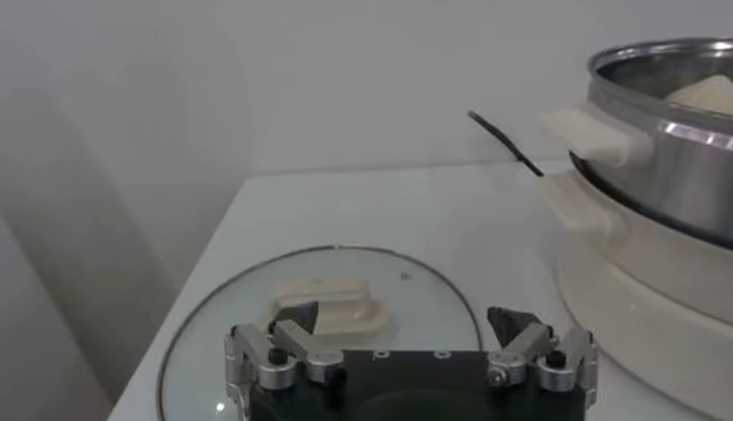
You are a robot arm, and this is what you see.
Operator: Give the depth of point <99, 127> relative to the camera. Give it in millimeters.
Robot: 658 millimeters
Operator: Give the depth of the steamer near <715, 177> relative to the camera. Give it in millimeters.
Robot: 242 millimeters
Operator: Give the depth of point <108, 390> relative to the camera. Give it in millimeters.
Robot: 971 millimeters
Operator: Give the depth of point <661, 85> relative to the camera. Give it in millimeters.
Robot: 391 millimeters
